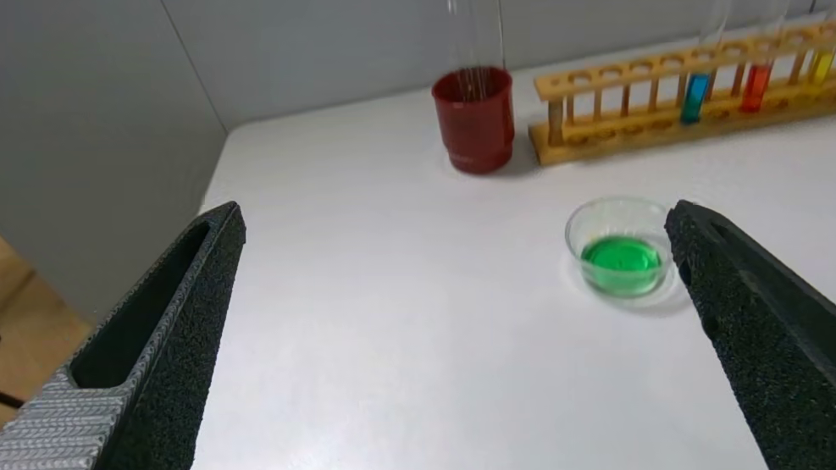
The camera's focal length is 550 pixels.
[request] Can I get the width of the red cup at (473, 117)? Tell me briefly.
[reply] The width across the red cup at (473, 117) works out to 7.2 centimeters.
